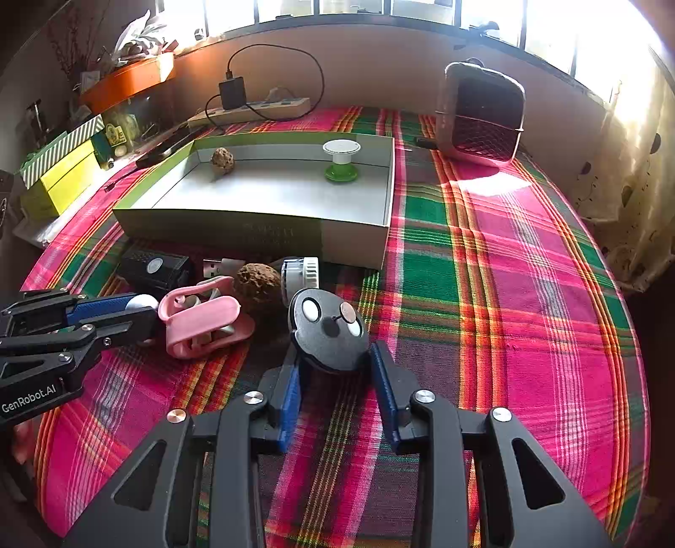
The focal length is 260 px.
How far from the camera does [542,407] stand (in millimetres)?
100

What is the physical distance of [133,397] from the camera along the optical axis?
106mm

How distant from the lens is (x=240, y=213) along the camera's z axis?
0.147 metres

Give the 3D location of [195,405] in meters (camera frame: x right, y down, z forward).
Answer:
(-0.072, 0.063, 0.109)

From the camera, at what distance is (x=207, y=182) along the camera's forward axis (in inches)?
9.54

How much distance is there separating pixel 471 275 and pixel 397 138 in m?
0.258

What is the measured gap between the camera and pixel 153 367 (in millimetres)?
120

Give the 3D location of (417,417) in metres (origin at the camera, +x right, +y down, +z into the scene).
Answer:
(0.026, 0.043, 0.071)

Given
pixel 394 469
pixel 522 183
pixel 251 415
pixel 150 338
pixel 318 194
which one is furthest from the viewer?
pixel 522 183

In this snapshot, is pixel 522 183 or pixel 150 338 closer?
pixel 150 338

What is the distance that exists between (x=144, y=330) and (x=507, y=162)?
1.345 feet

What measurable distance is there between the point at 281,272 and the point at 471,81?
29.1 cm

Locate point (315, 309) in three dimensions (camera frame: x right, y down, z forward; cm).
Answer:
(-0.9, 1.2, 11.5)

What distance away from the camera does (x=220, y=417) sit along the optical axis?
0.222 ft

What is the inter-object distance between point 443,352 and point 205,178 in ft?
0.927

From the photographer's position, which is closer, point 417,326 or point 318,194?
point 417,326

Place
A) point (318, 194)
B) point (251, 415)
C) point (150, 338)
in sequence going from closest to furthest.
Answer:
point (251, 415)
point (150, 338)
point (318, 194)

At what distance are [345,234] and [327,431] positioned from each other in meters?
0.104

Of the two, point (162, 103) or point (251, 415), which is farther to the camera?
point (162, 103)

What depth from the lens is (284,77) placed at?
16.74 inches

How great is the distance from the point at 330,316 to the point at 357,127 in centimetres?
34.4

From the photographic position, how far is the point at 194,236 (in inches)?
6.77

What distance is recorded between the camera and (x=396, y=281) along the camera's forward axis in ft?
0.517
